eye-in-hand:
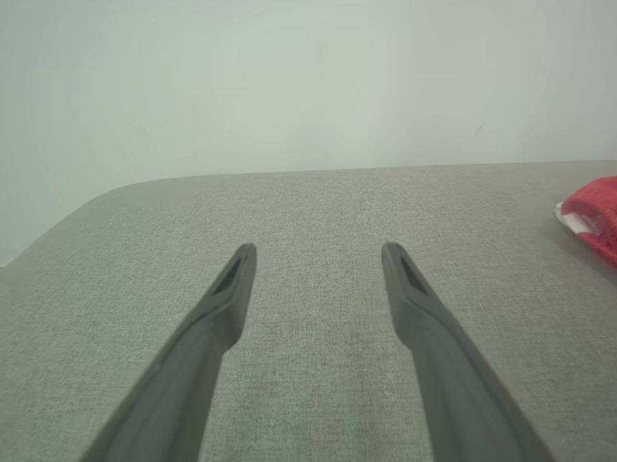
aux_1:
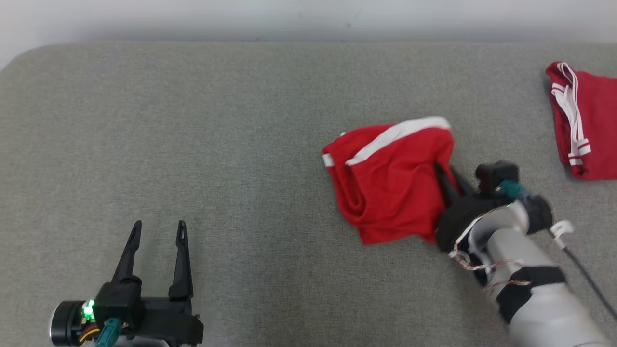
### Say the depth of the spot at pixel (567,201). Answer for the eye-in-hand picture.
23.2 centimetres

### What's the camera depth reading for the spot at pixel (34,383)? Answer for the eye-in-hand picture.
18.4 centimetres

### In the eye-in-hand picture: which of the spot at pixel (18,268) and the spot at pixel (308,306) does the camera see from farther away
The spot at pixel (18,268)

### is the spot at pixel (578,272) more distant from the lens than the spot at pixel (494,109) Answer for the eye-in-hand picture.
No

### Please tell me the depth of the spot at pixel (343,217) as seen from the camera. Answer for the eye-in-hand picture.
30.3 centimetres

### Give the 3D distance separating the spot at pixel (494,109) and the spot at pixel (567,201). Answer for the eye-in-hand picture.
36.5 centimetres

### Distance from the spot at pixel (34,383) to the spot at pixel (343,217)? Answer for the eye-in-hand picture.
25.8 centimetres

